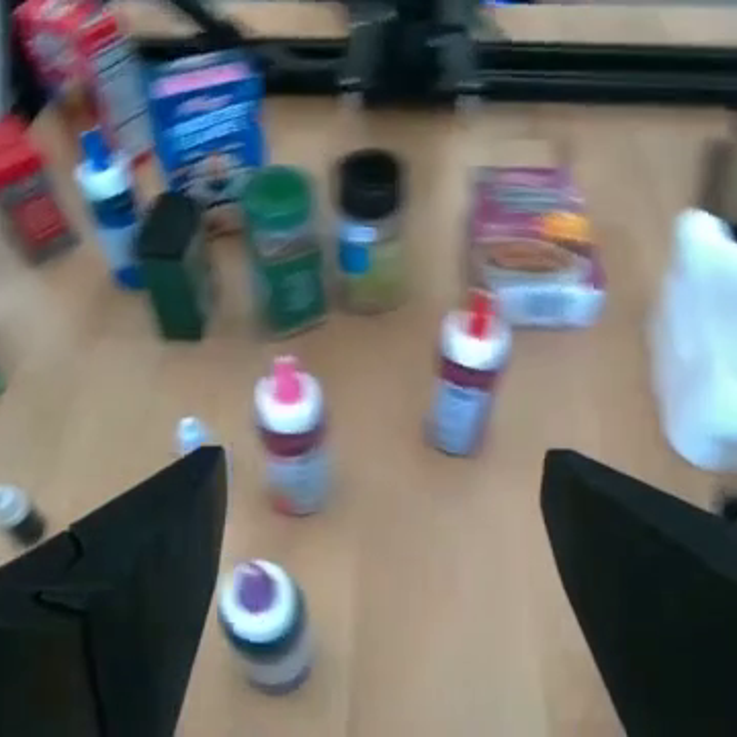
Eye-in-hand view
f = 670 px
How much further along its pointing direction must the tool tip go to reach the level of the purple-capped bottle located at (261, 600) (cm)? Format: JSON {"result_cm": 10.5}
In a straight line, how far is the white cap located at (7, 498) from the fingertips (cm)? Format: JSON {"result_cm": 29.5}
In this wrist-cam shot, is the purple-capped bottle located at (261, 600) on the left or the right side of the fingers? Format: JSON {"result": "left"}
